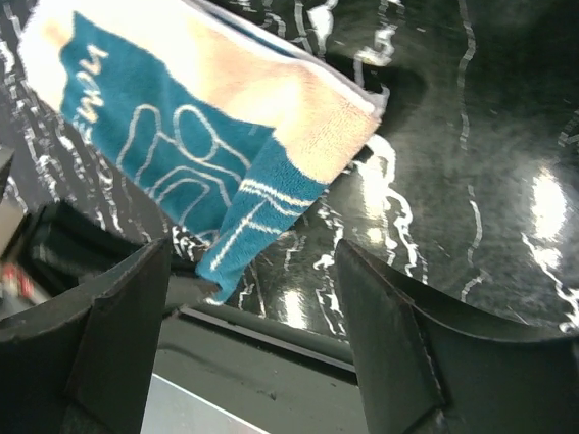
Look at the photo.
> How far is it, along the gripper's heading, from the fingertips to the towel at (226, 122)?
Options: 0.136 m | 0.380 m | 0.227 m | 0.081 m
0.136 m
> To center the gripper on the towel at (226, 122), go left or right?
Options: right | left
left
